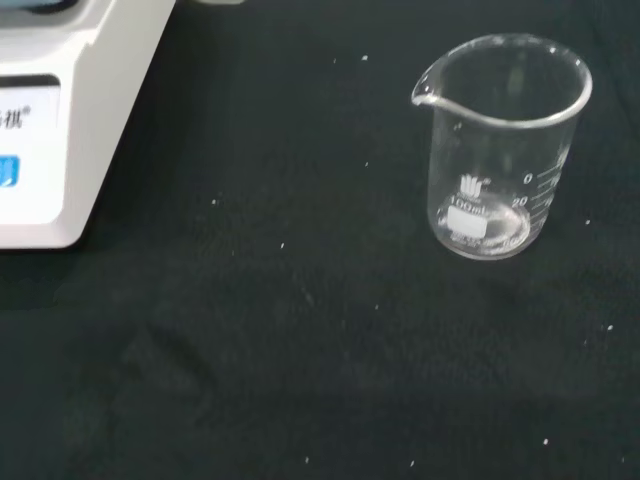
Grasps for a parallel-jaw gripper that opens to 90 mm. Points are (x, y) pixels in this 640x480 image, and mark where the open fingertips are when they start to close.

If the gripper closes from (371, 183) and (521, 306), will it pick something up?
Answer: No

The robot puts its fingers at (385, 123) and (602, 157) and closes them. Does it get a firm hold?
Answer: Yes

